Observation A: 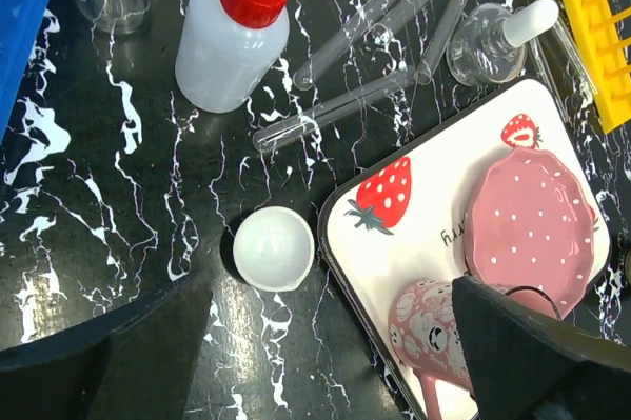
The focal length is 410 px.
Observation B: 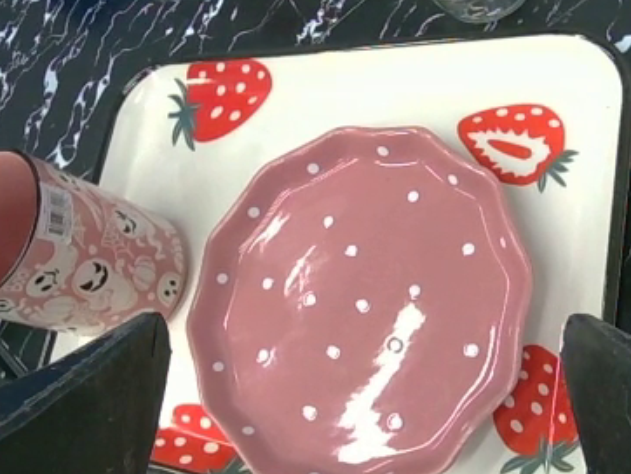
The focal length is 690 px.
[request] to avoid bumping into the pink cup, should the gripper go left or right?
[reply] right
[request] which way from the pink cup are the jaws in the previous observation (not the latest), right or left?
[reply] left
